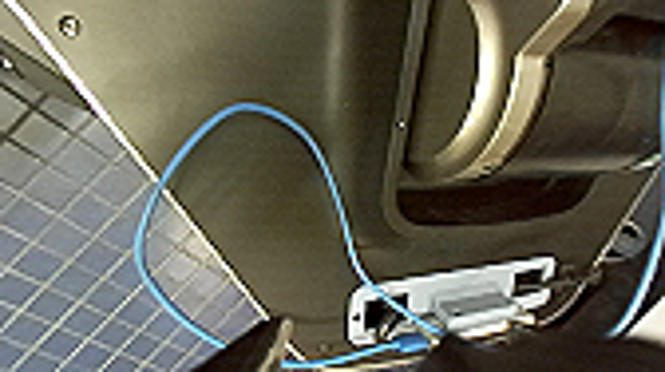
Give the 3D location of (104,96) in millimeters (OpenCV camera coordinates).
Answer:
(-117, -52, 185)

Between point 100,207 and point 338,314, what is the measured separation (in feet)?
1.362

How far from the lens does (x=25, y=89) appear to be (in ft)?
1.406

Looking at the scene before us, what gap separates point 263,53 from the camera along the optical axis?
21.2 centimetres

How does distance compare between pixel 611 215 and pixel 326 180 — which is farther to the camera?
pixel 611 215

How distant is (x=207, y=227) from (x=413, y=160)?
13.6cm

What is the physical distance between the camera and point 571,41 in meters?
0.165

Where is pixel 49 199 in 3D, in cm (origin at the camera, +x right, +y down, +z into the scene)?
(-38.1, 0.6, 48.2)

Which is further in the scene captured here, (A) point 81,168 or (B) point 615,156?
(A) point 81,168

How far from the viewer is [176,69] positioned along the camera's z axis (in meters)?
0.196

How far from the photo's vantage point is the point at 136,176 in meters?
0.511

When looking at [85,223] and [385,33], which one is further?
[85,223]

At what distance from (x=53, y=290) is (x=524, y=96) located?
649 mm

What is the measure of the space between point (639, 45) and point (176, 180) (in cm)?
26.7

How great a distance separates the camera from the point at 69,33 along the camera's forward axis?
17.4cm

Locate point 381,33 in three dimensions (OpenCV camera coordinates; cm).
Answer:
(3.2, -9.6, 21.0)

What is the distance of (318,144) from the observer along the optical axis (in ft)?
0.767

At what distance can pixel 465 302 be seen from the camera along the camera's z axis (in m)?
0.308

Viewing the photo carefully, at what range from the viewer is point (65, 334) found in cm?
55.9

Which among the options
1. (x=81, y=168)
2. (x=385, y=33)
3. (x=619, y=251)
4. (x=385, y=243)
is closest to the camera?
(x=385, y=33)

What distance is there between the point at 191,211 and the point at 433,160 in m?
0.147

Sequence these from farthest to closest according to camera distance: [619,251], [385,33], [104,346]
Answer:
[619,251], [104,346], [385,33]

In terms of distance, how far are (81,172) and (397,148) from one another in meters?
0.464
